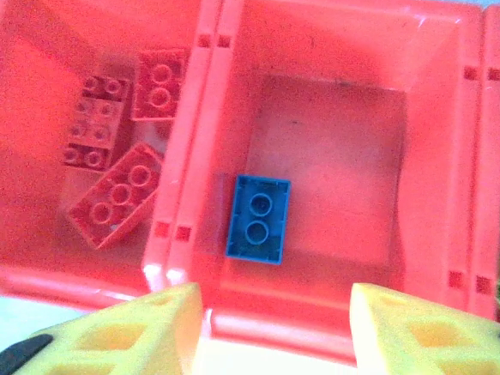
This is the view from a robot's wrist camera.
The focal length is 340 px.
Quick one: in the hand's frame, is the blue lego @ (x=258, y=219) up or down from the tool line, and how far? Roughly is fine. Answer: down 4 centimetres
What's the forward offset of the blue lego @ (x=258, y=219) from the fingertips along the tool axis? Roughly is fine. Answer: approximately 10 centimetres
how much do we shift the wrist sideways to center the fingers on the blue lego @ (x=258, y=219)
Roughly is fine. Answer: 1 centimetre left
